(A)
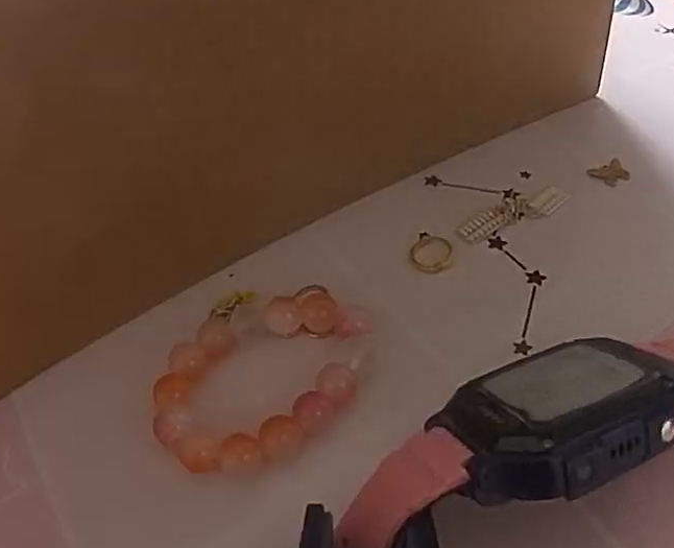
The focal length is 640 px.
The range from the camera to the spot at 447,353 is 16.3 centimetres.
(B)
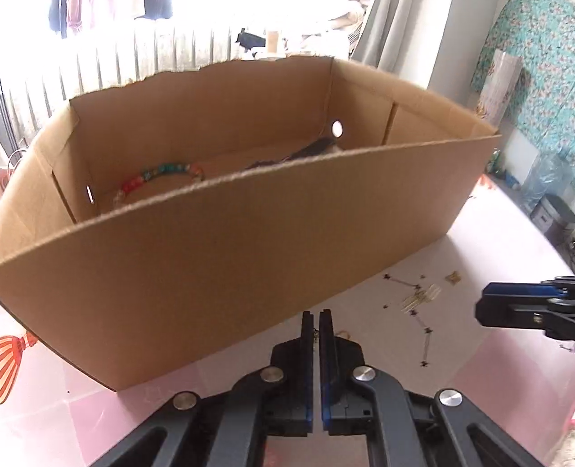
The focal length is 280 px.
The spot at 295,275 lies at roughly 13.1 centimetres from the camera.
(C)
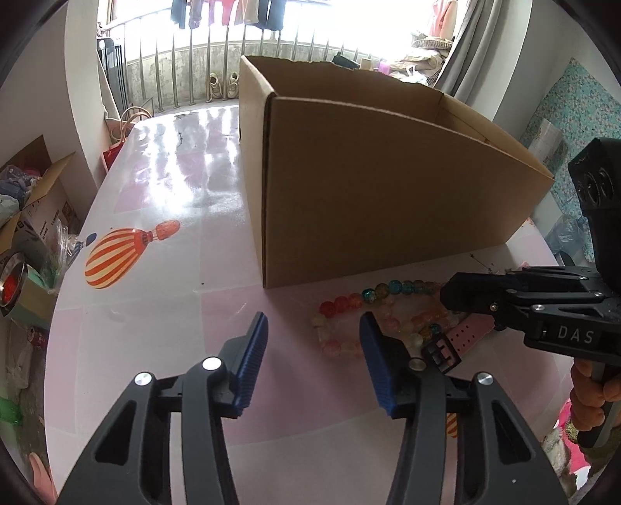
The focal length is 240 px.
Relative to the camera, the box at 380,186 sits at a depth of 10.3 centimetres.
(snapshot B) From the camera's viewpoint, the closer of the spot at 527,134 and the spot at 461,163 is the spot at 461,163.
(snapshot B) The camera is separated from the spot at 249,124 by 29.5 centimetres.
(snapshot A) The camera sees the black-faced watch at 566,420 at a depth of 10.7 centimetres.
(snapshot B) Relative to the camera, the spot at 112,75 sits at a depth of 148.7 centimetres.
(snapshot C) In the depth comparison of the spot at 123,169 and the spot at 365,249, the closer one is the spot at 365,249.
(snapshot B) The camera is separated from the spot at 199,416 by 6.1 centimetres.
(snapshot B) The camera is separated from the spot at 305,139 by 34.4 centimetres.
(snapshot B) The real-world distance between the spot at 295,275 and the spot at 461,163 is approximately 12.2 centimetres.
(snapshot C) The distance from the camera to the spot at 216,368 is 7.1 centimetres.
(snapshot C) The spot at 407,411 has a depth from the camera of 6.1 centimetres.
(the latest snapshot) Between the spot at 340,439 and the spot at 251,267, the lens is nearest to the spot at 340,439.
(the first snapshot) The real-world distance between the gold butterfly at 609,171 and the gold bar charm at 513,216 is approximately 4.7 centimetres.
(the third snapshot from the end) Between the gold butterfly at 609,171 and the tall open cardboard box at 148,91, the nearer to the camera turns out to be the tall open cardboard box.
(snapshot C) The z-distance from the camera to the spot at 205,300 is 14.2 centimetres.
